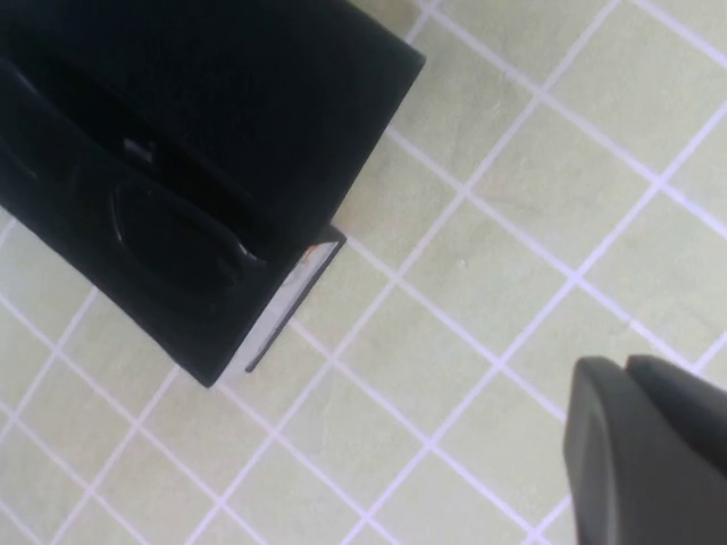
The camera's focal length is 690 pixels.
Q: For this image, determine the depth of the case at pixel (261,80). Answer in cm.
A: 20.9 cm
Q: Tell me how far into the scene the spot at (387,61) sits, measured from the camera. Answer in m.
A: 0.193 m
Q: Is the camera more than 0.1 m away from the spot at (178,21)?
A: Yep
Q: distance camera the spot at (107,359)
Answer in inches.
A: 11.6 in
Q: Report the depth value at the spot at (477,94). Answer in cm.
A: 23.9 cm
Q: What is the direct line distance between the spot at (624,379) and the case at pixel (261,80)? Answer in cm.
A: 14.6 cm
